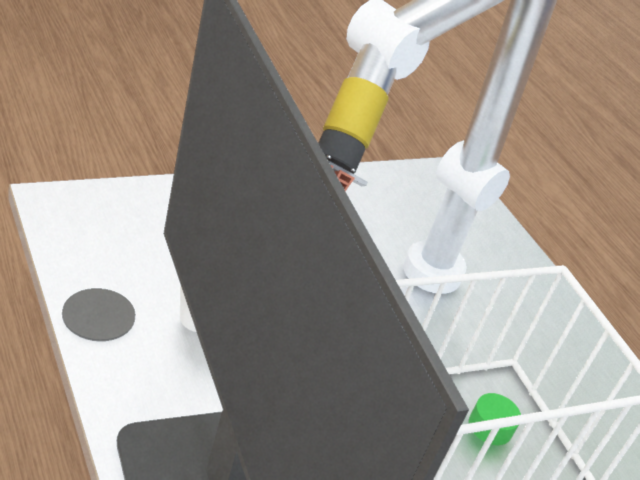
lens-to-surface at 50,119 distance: 9.7 feet
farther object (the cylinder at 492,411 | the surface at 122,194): the surface at 122,194
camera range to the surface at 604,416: 4.3 feet
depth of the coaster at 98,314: 4.0 feet
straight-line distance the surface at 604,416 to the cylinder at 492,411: 0.6 feet
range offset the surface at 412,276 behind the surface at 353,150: 1.0 feet
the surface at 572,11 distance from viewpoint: 15.4 feet
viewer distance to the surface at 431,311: 3.9 feet
